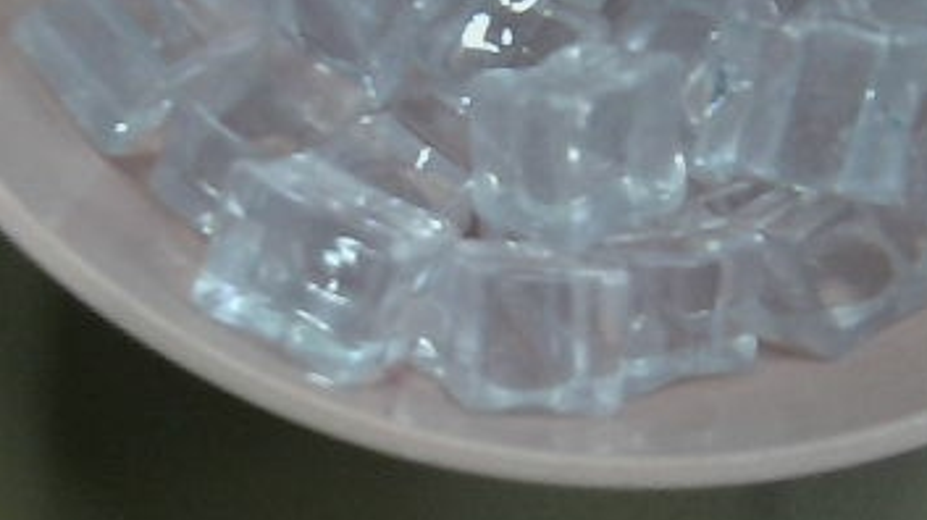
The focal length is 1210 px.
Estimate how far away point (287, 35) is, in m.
0.177
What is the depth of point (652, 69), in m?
0.171
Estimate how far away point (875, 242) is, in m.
0.168
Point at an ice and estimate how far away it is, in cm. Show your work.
Pixel: (316, 263)
Opposite edges: (224, 223), (406, 311)
Size in pixels = √((406 - 224)² + (311 - 223)²) = 202 px
Real size ≈ 2.5 cm
Distance from the camera = focal length × real size / size in pixels = 1210 × 2.5 / 202 = 15.0 cm
